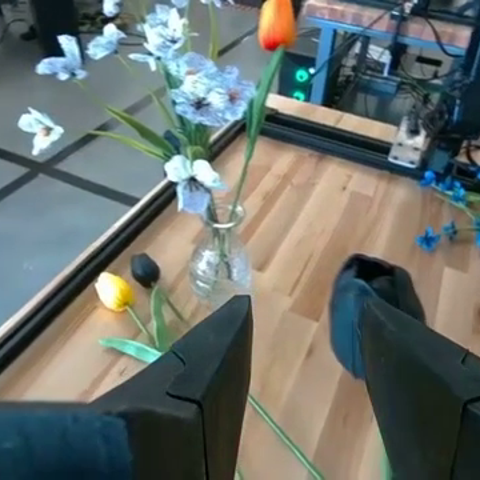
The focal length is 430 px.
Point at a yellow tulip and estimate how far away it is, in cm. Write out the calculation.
Pixel: (112, 287)
Edge pixels: (98, 277), (127, 306)
Span in the image = √((127 - 98)² + (306 - 277)²) = 41 px
True span ≈ 4.8 cm
Distance from the camera = focal length × true span / span in the image = 430 × 4.8 / 41 = 50.3 cm
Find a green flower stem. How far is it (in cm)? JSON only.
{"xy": [304, 460], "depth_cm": 39.9}
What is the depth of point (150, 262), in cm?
52.9
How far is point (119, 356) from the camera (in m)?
0.46
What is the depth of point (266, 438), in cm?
41.3
